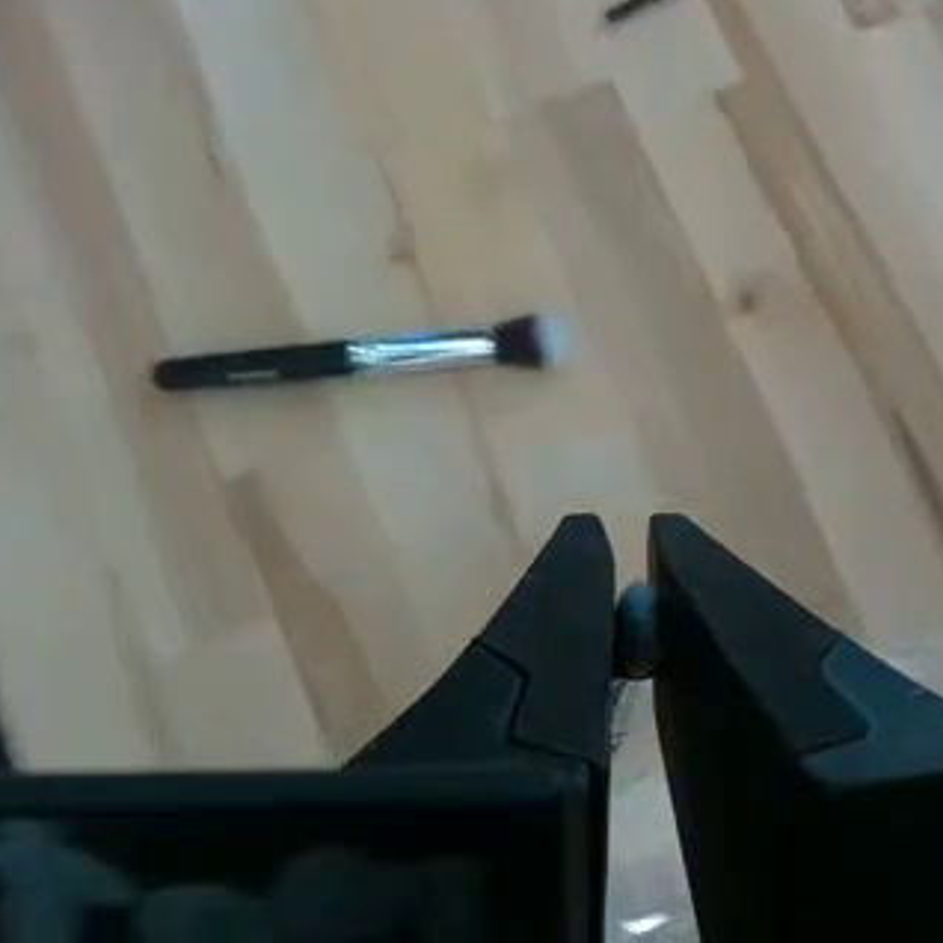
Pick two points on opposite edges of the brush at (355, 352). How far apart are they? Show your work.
Physical span ≈ 13.9 cm
Edge pixels: (154, 367), (569, 338)
Apparent span = √((569 − 154)² + (367 − 338)²) = 416 px
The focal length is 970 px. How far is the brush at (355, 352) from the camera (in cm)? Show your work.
Depth = focal length × physical span / apparent span = 970 × 13.9 / 416 = 32.4 cm
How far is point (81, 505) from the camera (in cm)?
32.7
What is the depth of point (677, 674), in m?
0.09
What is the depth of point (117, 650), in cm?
32.0
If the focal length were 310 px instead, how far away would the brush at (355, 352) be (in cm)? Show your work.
Depth = focal length × physical span / apparent span = 310 × 13.9 / 416 = 10.4 cm
